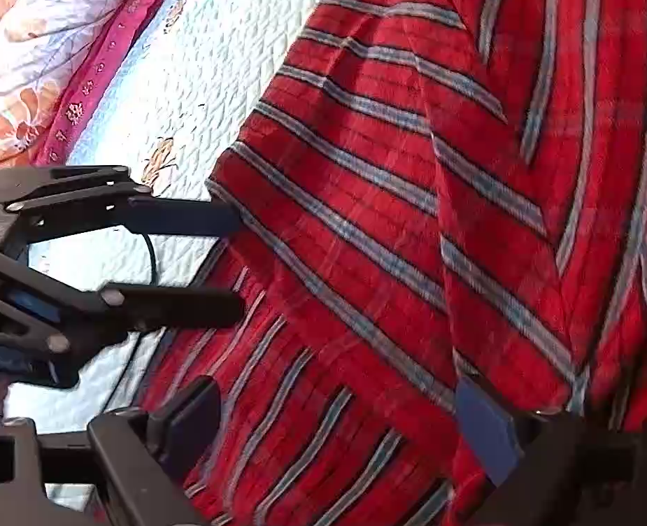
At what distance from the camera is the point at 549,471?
7.0 centimetres

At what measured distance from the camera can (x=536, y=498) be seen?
0.06 metres

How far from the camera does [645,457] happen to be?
0.07 metres

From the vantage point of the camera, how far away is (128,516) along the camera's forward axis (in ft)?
0.21

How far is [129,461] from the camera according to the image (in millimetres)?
76

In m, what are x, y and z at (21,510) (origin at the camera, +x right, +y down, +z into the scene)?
(-0.042, 0.033, 0.057)

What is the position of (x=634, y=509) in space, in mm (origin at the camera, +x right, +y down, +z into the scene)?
(41, 33, 55)

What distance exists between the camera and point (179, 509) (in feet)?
0.21

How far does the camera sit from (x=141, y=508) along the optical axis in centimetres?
6.3

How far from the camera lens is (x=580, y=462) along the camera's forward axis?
0.07 m

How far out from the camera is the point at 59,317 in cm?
16.3
